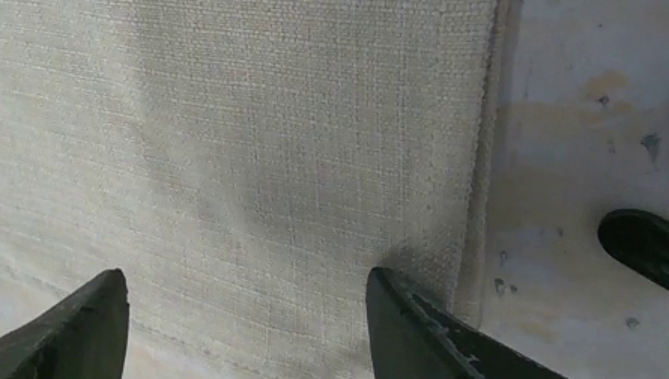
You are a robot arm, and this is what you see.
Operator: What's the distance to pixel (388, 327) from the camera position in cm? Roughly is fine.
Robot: about 13 centimetres
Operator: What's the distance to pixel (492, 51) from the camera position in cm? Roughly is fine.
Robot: about 12 centimetres
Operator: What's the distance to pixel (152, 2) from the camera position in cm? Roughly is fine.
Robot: about 14 centimetres
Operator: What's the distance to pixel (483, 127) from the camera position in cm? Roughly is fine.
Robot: about 12 centimetres
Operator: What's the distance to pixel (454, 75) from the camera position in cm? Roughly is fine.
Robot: about 12 centimetres
